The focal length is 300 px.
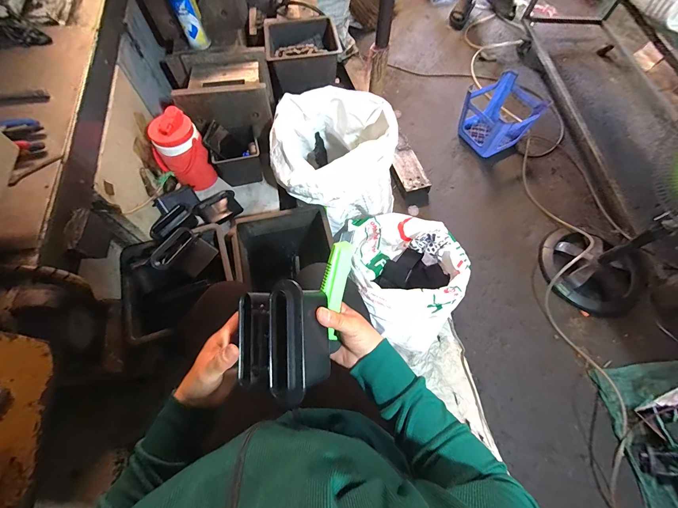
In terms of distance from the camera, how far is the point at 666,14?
1.068 metres

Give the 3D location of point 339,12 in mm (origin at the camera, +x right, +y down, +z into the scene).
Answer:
(1, -1259, 1571)

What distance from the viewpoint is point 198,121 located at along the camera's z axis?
0.857 m

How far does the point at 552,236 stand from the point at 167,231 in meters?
1.518

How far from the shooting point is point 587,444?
1.044m

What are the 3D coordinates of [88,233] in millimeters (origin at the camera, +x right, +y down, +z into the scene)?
(-450, -37, 544)

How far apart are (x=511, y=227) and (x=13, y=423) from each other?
1615mm

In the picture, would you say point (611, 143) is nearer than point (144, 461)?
No

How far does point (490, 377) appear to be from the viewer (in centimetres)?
113.9

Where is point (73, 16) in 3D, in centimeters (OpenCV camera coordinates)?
(-63.6, -57.0, 72.3)

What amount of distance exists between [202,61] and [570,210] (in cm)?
164.0

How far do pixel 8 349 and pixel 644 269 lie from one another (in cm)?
179.5

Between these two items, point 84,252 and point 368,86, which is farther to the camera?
point 368,86

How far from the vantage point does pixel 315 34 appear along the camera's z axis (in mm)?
1081

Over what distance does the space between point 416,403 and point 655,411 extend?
3.947 ft

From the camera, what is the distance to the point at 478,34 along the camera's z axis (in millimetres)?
2011

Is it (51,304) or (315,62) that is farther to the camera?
(315,62)

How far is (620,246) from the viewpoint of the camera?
3.829 ft

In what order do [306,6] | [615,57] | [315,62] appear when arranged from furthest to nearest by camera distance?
[615,57]
[306,6]
[315,62]

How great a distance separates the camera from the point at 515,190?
1.491 m

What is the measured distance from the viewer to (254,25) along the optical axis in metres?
1.087

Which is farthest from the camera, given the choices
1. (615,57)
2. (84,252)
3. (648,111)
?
(615,57)

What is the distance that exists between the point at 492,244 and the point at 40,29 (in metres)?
1.618
